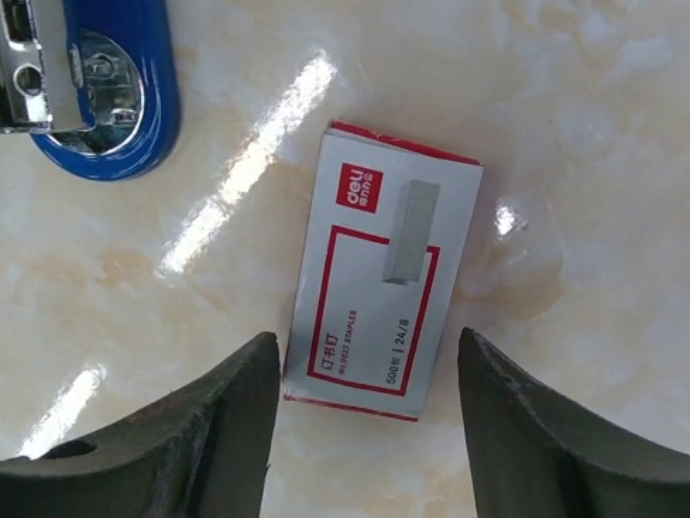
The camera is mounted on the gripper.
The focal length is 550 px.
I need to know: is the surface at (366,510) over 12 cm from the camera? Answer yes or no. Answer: yes
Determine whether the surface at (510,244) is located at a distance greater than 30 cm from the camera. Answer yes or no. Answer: no
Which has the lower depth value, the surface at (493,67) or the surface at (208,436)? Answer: the surface at (208,436)
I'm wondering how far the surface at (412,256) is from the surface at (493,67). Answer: 5.0 cm
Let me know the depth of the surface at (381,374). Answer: 14.7 cm
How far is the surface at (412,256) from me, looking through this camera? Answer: 13.7 cm
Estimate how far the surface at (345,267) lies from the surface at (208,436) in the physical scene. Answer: 6.4 cm
